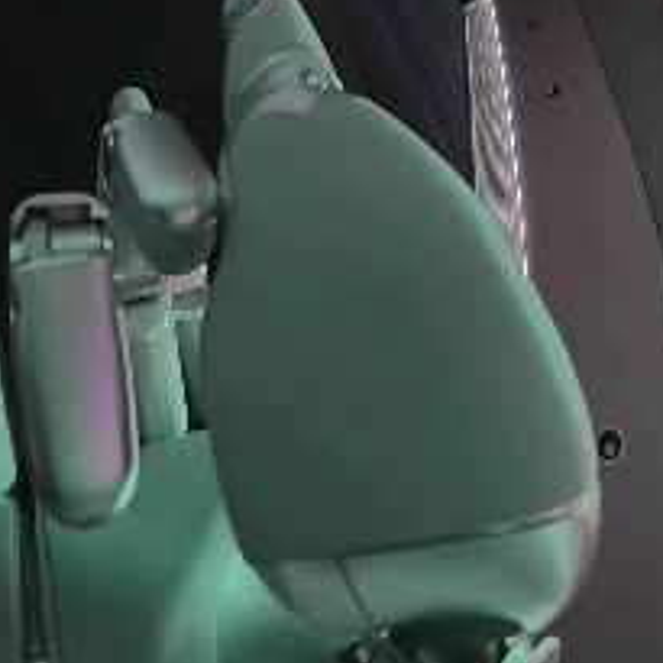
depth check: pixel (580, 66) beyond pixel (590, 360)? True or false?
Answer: True
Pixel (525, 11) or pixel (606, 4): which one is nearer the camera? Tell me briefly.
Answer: That would be pixel (606, 4).
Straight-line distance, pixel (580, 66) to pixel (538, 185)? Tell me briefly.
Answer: Around 65 cm.
